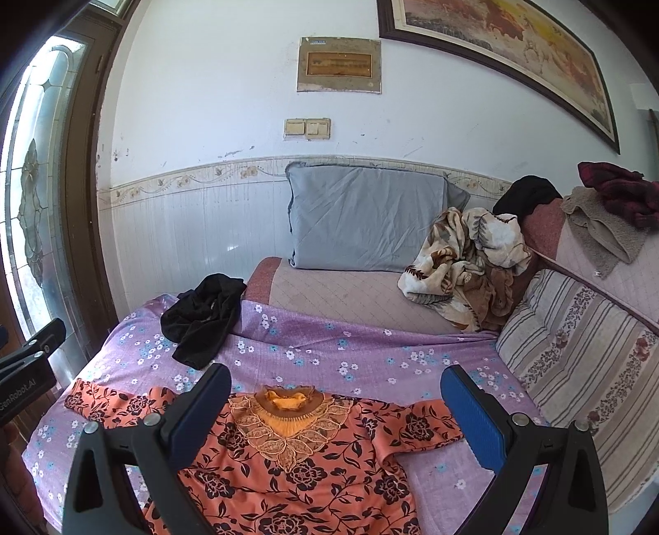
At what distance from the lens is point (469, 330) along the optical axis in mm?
734

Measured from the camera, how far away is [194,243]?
94.2cm

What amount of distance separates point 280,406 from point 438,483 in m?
0.374

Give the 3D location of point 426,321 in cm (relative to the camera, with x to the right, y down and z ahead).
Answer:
(28.3, 9.5, 73.8)

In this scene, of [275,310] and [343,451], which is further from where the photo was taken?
[275,310]

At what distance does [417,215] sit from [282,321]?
0.567m

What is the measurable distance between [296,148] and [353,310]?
2.052ft

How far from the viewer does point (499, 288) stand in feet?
2.198

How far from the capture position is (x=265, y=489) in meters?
0.324

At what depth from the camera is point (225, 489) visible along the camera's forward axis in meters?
0.295

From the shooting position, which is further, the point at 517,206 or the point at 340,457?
the point at 517,206

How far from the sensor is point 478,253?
762 mm

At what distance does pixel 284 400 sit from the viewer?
1.751ft

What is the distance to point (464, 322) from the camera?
0.730 meters

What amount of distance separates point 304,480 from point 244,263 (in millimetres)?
834

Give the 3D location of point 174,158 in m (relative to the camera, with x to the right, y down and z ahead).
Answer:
(-0.673, -0.555, 0.803)

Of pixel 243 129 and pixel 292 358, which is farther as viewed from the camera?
pixel 243 129

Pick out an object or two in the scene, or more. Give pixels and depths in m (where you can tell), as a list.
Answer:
- grey pillow (371, 222): 0.814 m
- crumpled black garment (204, 319)
- striped cushion (577, 342)
- purple flowered bedsheet (350, 350): 0.721 m
